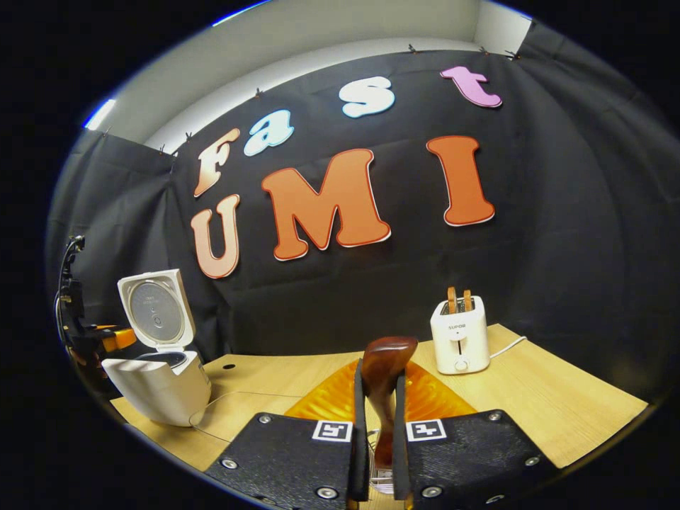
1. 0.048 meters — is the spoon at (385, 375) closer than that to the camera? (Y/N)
N
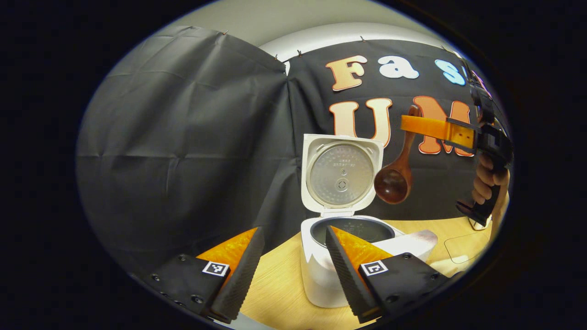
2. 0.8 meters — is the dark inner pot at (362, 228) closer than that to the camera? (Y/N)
Y
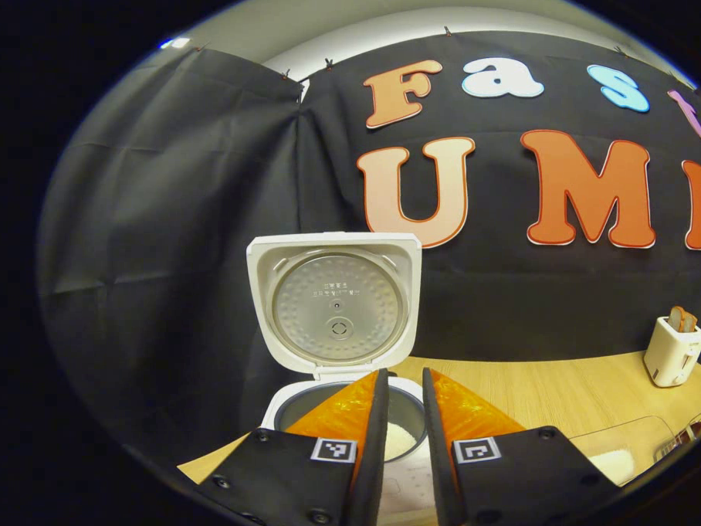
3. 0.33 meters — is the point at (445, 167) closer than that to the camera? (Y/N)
N
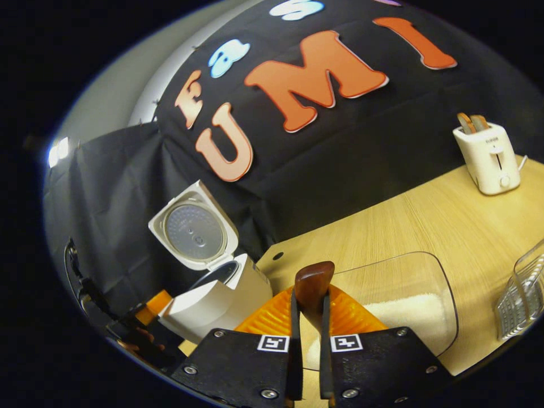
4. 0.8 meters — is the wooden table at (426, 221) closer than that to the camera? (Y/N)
Y
